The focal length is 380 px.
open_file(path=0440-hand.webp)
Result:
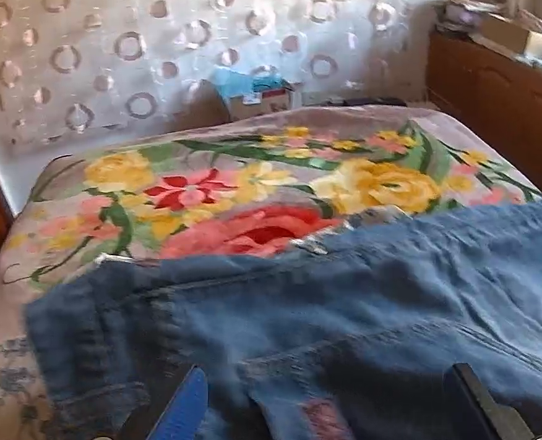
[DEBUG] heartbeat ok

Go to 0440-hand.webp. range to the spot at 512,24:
4 feet.
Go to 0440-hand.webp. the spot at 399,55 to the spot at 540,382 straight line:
7 feet.
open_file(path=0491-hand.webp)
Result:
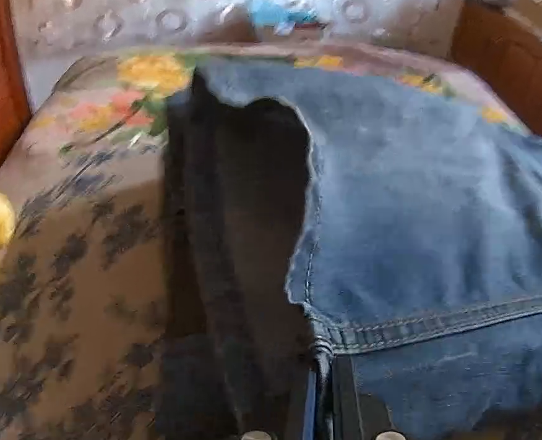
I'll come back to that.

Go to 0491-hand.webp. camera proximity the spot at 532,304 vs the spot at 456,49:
The spot at 532,304.
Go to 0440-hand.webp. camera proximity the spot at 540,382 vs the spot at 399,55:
The spot at 540,382.
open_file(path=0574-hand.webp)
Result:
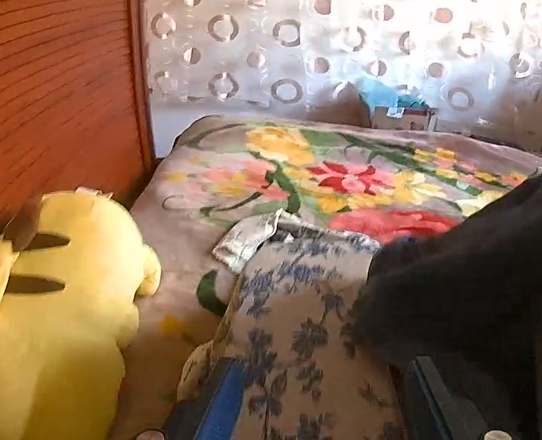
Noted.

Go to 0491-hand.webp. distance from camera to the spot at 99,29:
5 feet.
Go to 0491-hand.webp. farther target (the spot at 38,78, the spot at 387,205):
The spot at 38,78.
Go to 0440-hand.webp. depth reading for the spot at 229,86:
6 feet.
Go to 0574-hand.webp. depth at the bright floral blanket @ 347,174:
3 feet.
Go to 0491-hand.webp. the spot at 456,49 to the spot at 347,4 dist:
2 feet.
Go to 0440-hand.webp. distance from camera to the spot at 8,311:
2 feet.
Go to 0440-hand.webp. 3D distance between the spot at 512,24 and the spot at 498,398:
6 feet.
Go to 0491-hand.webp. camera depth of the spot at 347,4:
6 feet.
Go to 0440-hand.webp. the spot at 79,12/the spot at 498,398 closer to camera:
The spot at 498,398.
